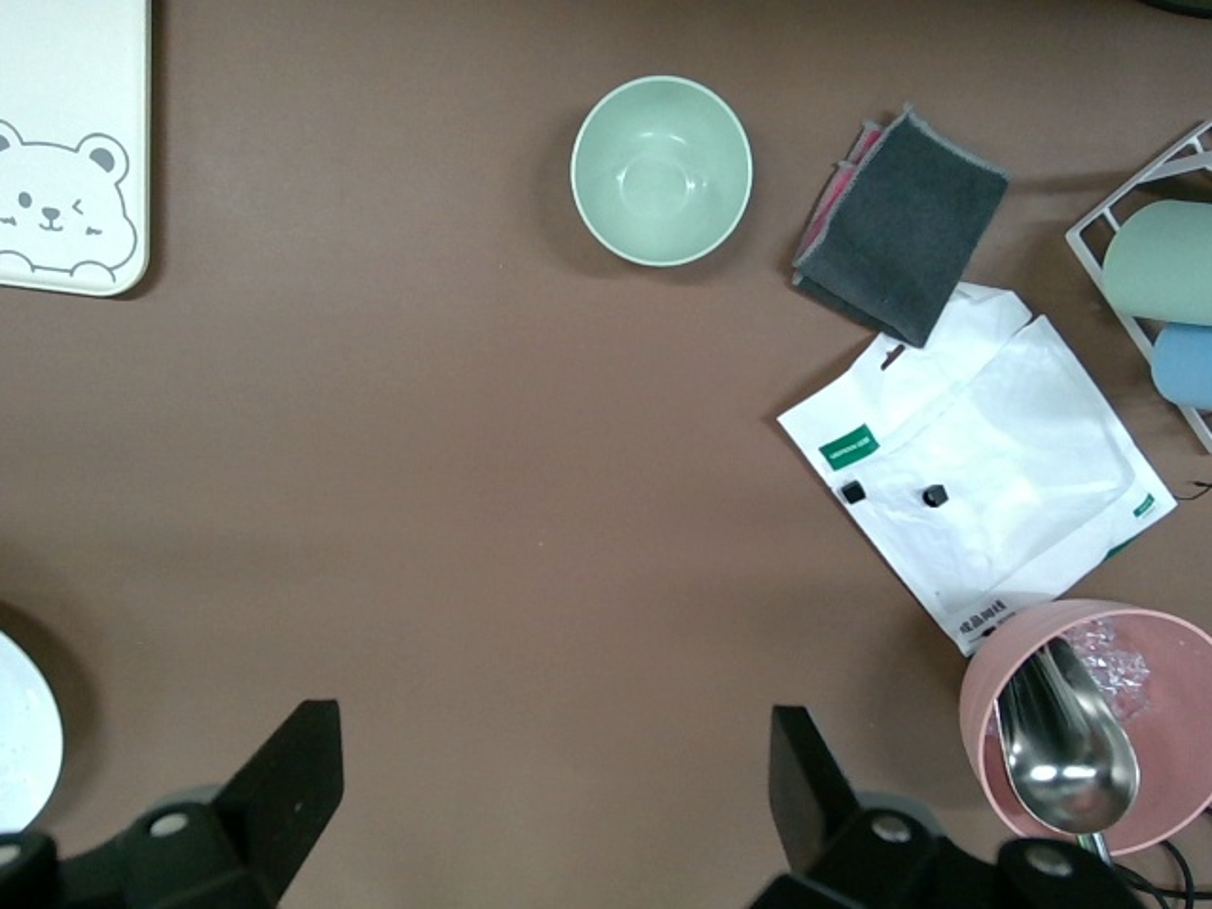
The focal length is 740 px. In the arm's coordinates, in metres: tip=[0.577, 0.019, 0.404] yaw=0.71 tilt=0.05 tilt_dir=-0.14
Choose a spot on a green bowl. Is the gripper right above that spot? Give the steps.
Green bowl: pixel (663, 161)
Going straight down, the gripper lands at: (574, 454)
Error right in the picture ≈ 0.068 m
Error up in the picture ≈ 0.213 m
Picture right, in the arm's axes = (cos(yaw), sin(yaw)) = (cos(0.71), sin(0.71)) = (0.758, 0.652)
Picture up, in the arm's axes = (-sin(yaw), cos(yaw)) = (-0.652, 0.758)
Move = error right × picture right + error up × picture up = 0.068 × (0.758, 0.652) + 0.213 × (-0.652, 0.758) = (-0.087, 0.206) m
Target = tip + move = (0.577, 0.019) + (-0.087, 0.206) = (0.490, 0.225) m
Distance to move = √((-0.087)² + 0.206²) = 0.224 m
Lined up (within 0.02 m)? 0.224 ≥ 0.02, so no
